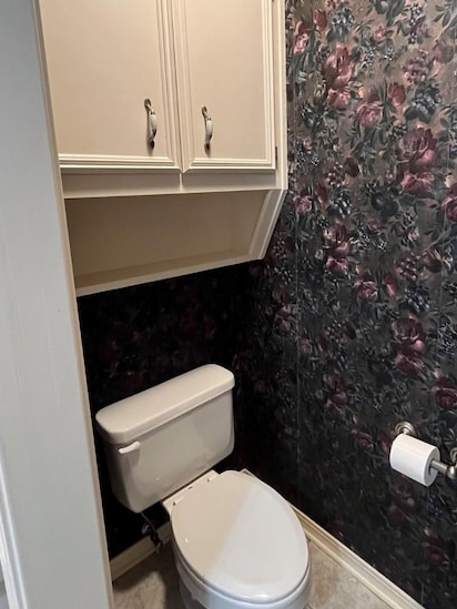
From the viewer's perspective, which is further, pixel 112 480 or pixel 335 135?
pixel 112 480

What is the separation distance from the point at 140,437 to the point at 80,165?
34.8 inches

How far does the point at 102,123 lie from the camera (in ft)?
3.28

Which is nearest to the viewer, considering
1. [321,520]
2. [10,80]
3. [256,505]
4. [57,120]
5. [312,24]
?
[10,80]

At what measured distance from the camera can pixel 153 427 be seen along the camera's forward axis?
1424mm

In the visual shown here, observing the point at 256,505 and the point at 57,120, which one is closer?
the point at 57,120

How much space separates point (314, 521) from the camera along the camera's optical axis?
5.78 feet

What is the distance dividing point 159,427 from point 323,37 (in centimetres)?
138

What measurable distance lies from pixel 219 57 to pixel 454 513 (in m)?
1.54

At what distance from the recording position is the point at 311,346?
1493mm

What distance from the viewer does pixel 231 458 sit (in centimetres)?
198

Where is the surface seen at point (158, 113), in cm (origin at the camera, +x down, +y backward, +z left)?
(-53, -107, 19)

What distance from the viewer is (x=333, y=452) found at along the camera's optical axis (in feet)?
5.09

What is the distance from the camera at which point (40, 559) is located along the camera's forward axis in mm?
695

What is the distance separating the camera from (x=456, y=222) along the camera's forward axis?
0.99 m

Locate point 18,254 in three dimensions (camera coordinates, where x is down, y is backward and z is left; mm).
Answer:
(-72, -561, 282)

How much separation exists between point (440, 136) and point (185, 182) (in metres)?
0.72

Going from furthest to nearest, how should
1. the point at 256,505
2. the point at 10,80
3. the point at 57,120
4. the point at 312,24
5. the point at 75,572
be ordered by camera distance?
the point at 256,505, the point at 312,24, the point at 57,120, the point at 75,572, the point at 10,80

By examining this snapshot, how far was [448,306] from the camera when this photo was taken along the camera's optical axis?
1064mm

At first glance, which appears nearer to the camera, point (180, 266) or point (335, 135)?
point (335, 135)

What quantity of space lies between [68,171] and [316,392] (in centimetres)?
112

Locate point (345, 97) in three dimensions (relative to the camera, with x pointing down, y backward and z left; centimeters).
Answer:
(-63, -113, -36)

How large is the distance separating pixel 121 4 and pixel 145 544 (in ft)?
6.29
